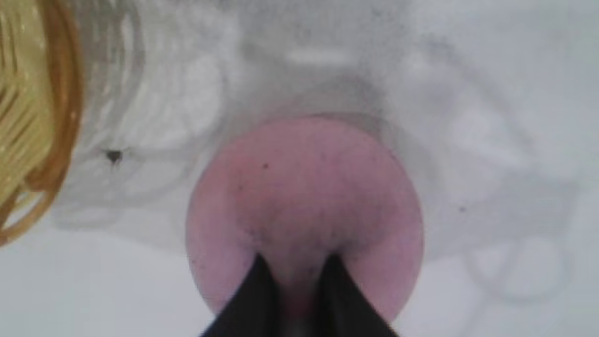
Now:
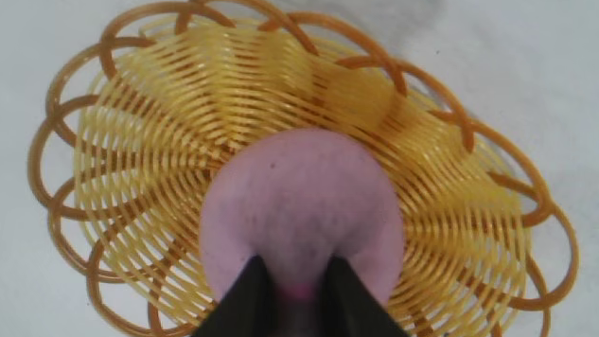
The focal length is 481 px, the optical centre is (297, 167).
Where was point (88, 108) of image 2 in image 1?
out of view
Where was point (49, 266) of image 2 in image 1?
out of view
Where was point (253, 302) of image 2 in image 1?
on the gripper
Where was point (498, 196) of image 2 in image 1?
out of view
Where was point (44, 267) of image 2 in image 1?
out of view
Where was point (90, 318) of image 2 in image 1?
out of view
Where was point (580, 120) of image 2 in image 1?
out of view
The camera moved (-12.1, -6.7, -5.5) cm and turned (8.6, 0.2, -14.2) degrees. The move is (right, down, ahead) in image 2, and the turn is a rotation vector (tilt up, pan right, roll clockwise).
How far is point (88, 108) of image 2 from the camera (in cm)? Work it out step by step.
Match in image 1: out of view, so can't triangulate
Estimated depth ≈ 16.5 cm
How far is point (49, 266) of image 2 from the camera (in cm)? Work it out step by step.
Match in image 1: out of view, so can't triangulate
Estimated depth ≈ 21.5 cm
